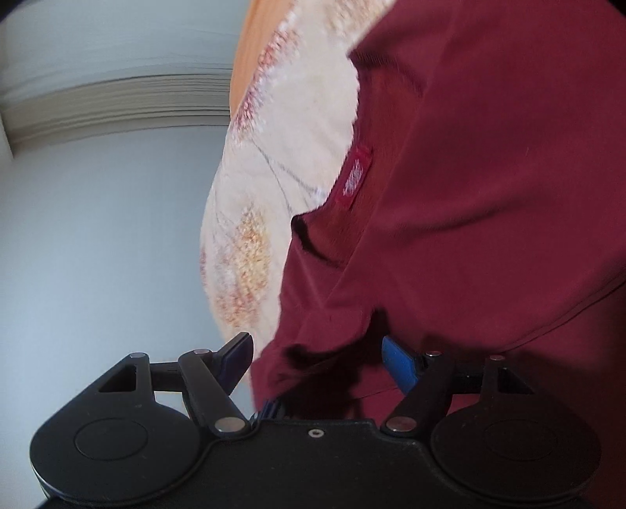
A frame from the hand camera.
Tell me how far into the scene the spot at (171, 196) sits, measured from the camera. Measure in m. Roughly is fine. The spot at (171, 196) sits about 1.71 m away.
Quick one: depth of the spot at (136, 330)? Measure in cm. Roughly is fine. Close to 129 cm.
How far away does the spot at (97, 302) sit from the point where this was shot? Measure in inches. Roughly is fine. I'd estimate 50 in.
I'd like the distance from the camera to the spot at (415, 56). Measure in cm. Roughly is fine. 12 cm or so.
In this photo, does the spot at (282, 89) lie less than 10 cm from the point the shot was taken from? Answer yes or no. no
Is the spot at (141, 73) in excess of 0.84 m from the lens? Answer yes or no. yes
